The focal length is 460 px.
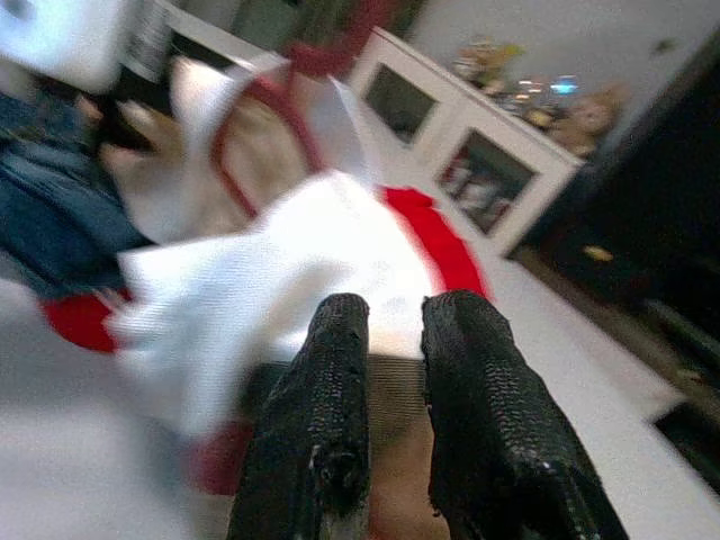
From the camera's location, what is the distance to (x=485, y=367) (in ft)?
0.218

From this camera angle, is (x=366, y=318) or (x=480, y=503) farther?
(x=366, y=318)

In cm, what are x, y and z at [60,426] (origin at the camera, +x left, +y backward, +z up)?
(15.9, -24.0, -8.7)

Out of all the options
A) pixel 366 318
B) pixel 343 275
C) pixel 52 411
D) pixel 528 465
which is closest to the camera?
pixel 528 465

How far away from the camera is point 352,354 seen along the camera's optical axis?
7.2 centimetres

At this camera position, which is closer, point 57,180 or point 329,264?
point 329,264

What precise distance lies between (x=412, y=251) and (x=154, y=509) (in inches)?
7.64

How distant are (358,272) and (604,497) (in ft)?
0.265

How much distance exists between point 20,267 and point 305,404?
25.1 cm

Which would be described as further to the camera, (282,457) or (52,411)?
(52,411)

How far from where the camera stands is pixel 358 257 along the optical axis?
13.1cm

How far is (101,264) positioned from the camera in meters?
0.256

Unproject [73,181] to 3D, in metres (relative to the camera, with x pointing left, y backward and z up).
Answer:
(0.158, -0.250, 0.046)

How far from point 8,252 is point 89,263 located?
0.038 m

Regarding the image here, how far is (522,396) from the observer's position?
6.1cm

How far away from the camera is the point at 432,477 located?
0.255 ft

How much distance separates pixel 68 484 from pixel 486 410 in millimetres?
243

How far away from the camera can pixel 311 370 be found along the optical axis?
6.8 centimetres

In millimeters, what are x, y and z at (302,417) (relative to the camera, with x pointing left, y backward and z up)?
(8, -61, -21)

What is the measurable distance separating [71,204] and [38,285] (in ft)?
0.158

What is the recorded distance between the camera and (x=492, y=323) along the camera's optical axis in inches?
3.11

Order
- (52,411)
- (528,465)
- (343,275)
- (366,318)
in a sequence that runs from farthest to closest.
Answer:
(52,411) > (343,275) > (366,318) > (528,465)

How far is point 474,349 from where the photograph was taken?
71mm
